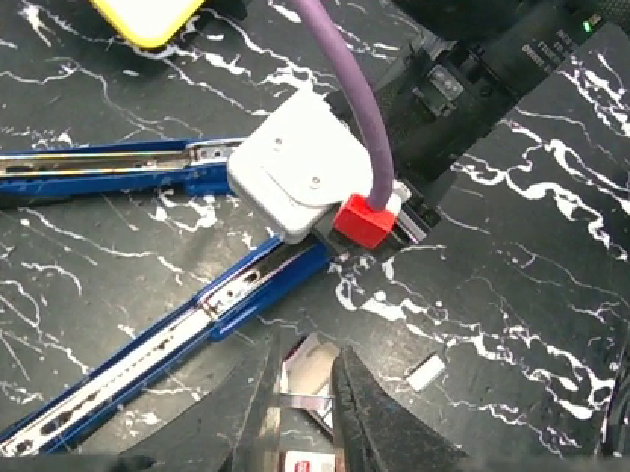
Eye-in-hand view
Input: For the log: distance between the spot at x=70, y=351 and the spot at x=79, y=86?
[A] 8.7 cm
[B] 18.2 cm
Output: B
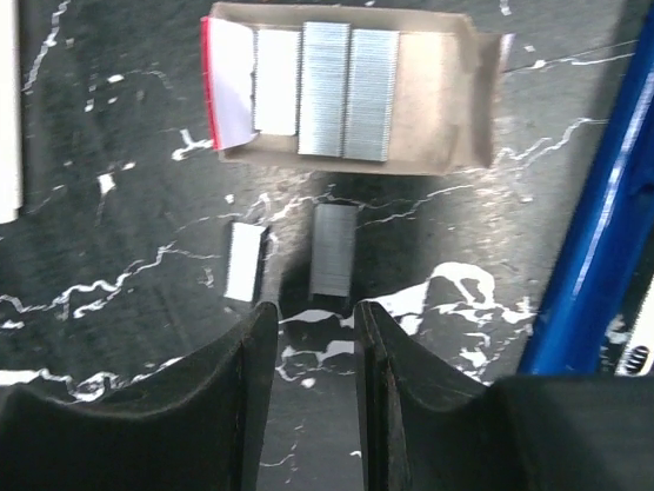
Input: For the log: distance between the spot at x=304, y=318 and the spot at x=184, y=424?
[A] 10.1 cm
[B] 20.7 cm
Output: A
